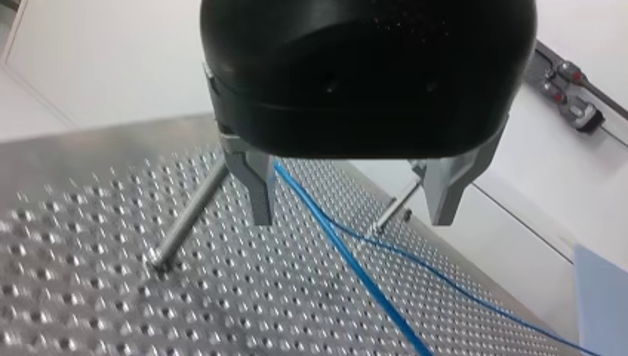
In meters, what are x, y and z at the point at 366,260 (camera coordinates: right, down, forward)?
(0.053, 0.076, 0.502)

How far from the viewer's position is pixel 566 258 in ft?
3.663

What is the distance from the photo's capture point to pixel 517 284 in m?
1.162

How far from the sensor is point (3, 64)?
152.6cm

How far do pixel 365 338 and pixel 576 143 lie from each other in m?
1.119

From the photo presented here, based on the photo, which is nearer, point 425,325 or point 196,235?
point 196,235

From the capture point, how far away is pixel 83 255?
0.276 meters

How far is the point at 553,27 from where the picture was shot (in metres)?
1.203

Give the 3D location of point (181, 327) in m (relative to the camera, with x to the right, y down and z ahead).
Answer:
(-0.085, 0.084, 0.280)

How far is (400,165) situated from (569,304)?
54.6 cm

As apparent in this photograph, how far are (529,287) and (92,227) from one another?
44.08 inches

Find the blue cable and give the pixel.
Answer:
(348,258)

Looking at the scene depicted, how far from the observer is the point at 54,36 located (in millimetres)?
1439

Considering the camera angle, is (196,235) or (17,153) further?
(196,235)

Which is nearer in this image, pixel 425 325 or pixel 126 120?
pixel 425 325

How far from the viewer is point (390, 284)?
49.4 cm

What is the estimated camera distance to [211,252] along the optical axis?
35.0 centimetres

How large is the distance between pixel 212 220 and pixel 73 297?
14.6 cm
